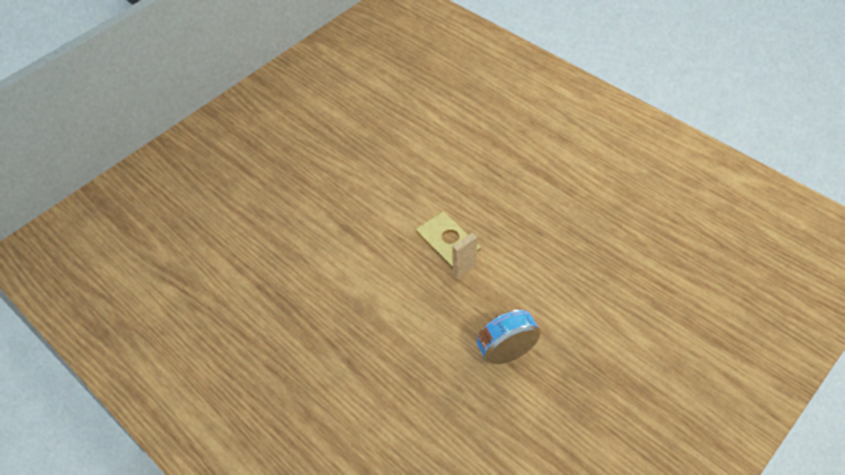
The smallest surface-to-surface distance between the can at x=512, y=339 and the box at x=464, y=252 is 0.123 m.
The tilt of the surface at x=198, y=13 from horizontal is 90 deg.
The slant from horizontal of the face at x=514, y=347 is 90 deg.
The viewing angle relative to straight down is 37 deg.
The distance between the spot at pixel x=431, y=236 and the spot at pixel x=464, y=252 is 0.098 m.
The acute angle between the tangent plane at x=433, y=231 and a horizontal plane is 1 deg.
